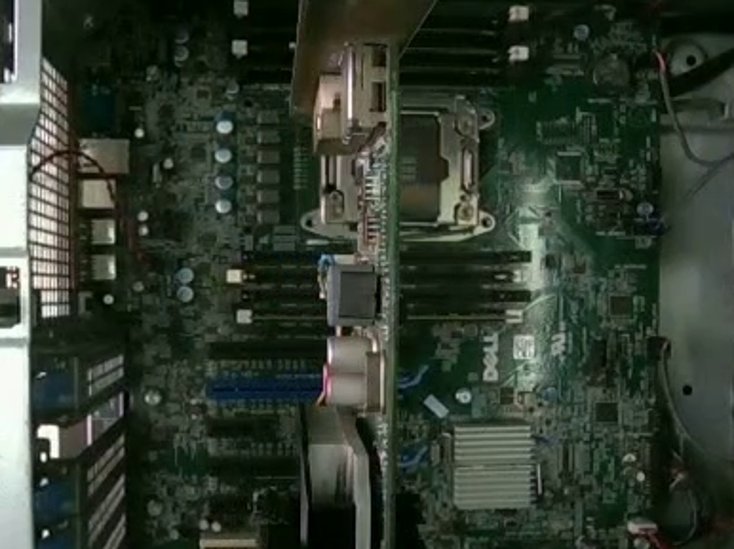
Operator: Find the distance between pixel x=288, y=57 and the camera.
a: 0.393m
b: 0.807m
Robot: a
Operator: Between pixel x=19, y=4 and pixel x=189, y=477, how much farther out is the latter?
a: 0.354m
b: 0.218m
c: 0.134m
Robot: c
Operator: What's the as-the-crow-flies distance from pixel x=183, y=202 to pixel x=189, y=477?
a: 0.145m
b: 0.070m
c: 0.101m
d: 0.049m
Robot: a
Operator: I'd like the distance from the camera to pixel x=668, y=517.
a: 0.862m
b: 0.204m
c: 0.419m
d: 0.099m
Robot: c
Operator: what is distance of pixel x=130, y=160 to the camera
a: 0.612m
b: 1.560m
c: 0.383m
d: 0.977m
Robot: c
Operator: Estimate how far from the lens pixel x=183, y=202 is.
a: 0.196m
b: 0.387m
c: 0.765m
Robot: b
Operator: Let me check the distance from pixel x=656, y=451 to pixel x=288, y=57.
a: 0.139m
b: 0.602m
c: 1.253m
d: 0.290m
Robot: d
